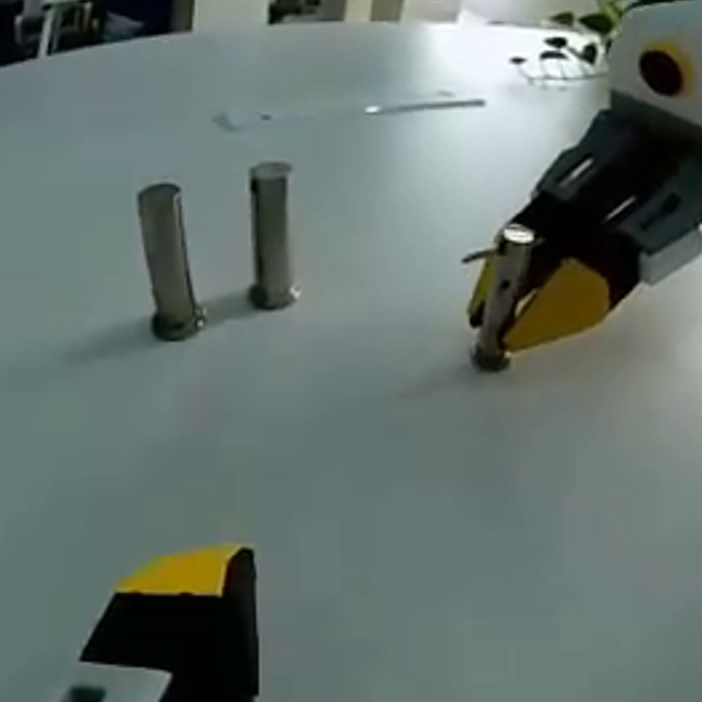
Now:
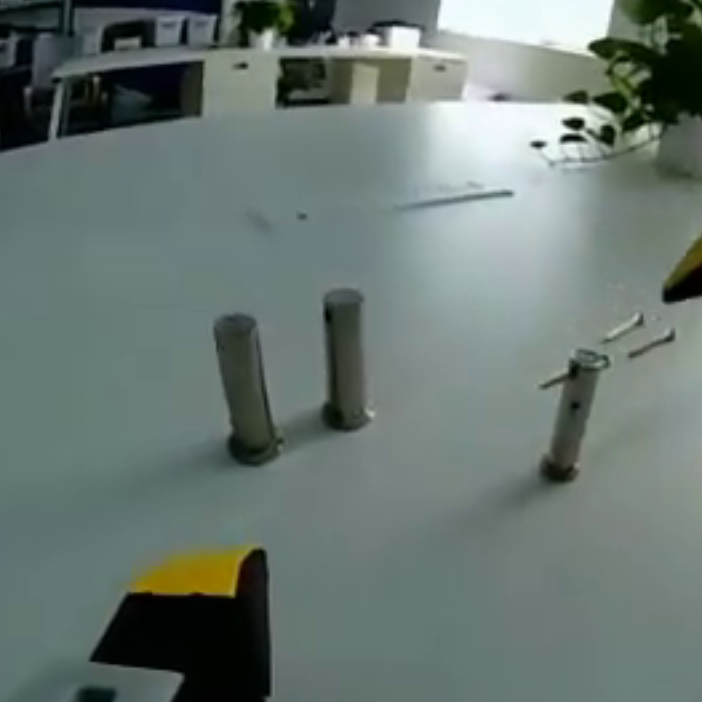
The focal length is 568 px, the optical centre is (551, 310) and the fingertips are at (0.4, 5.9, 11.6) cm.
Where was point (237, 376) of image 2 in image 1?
[158, 247]
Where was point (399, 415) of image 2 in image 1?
[330, 297]
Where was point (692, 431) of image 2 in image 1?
[641, 339]
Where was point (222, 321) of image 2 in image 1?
[147, 192]
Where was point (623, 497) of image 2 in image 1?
[561, 395]
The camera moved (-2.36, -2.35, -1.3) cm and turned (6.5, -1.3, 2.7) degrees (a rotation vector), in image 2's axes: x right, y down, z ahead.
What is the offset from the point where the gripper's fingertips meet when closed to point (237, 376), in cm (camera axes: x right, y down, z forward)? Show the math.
Match in image 1: (158, 247)
Lens distortion: too large to triangulate
Depth ≈ 20.3 cm
Right of the camera ≈ -12.7 cm
Down from the camera ≈ 2.7 cm
From the fingertips = (right, down, depth) − fingertips = (-12.7, 2.7, 20.3) − (0.4, 5.9, 11.6) = (-13.1, -3.2, 8.7) cm
If I closed now, would that point be between the fingertips? no
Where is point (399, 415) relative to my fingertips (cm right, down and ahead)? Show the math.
Match in image 1: (330, 297)
Lens distortion: too large to triangulate
Depth ≈ 27.3 cm
Right of the camera ≈ -7.6 cm
Down from the camera ≈ 5.2 cm
From the fingertips = (right, down, depth) − fingertips = (-7.6, 5.2, 27.3) − (0.4, 5.9, 11.6) = (-8.0, -0.7, 15.7) cm
If I closed now, would that point be between the fingertips? no
